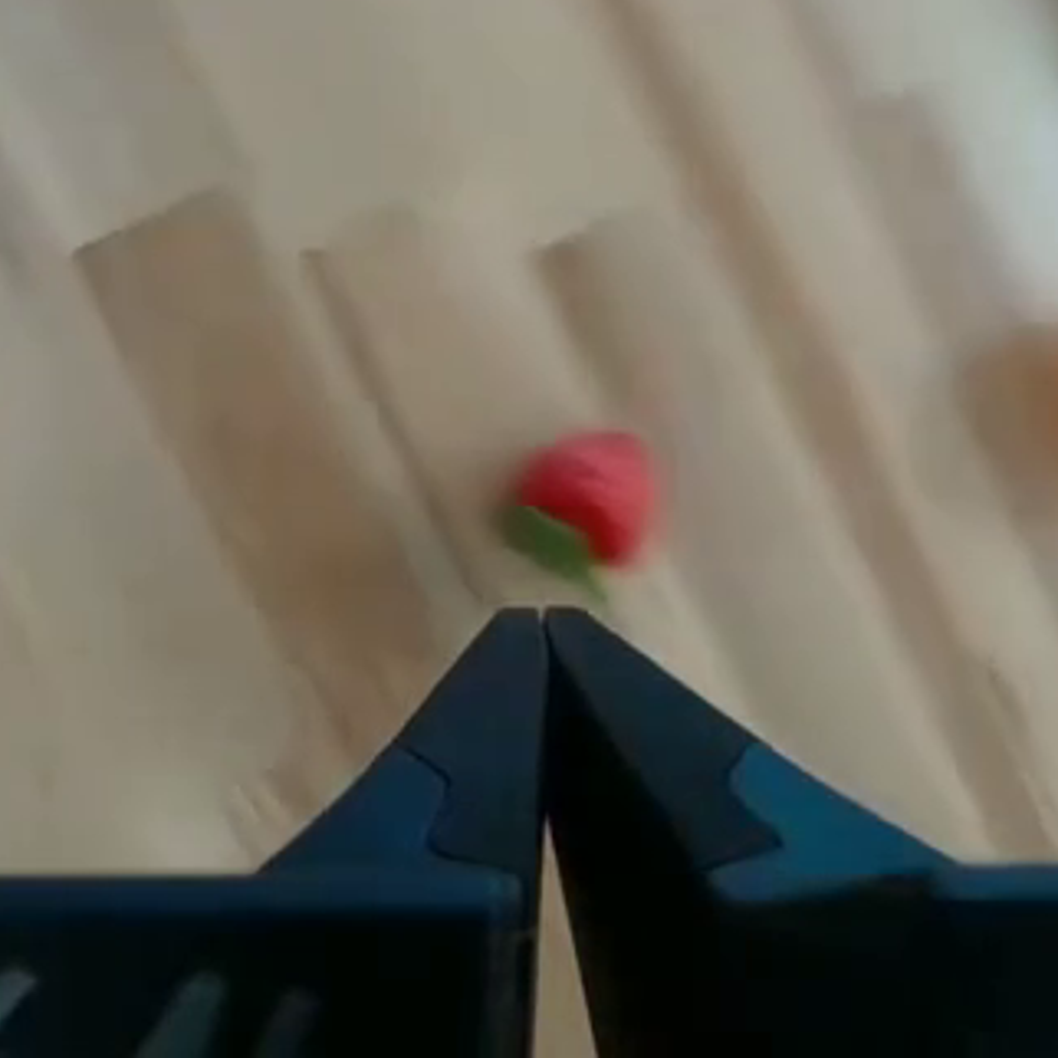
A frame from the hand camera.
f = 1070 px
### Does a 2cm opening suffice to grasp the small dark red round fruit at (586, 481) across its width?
No.

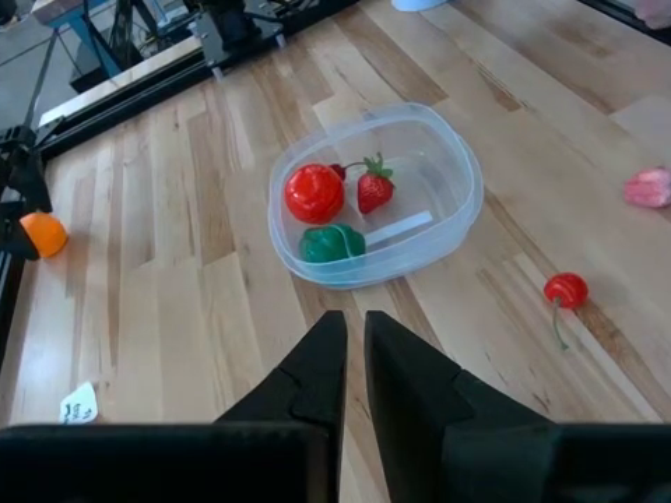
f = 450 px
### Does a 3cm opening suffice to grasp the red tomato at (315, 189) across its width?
No.

